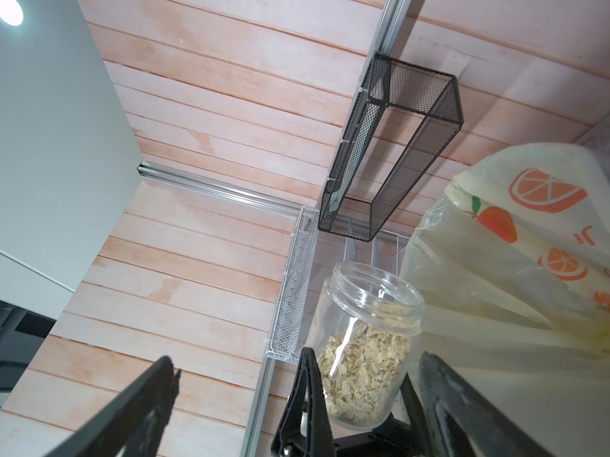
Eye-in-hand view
> What is the projected distance from the fingertips to the open jar located at (368, 316) along the approach direction (cm)? A rough figure will do.
About 6 cm.
> Based on this wrist cam shot, is the open jar located at (368, 316) left of where the TCP is now? True or false?
false
